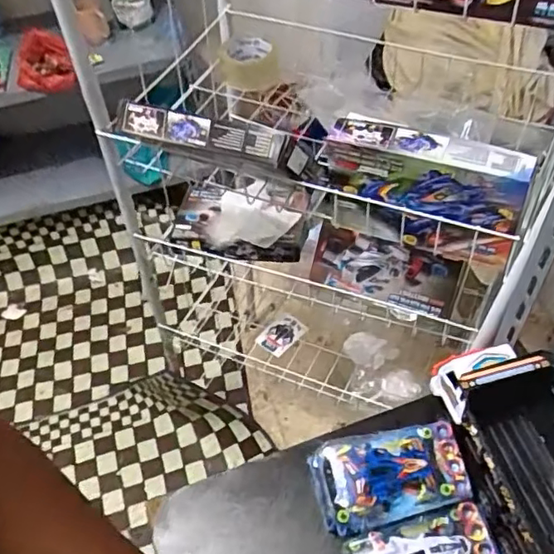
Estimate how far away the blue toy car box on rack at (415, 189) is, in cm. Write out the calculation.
Edges: (321, 160), (522, 205)
True size ≈ 24.8 cm
Size in pixels = √((522 - 321)² + (205 - 160)²) = 206 px
Focal length ≈ 590 px
Distance = focal length · true size / size in pixels = 590 · 24.8 / 206 = 71.0 cm
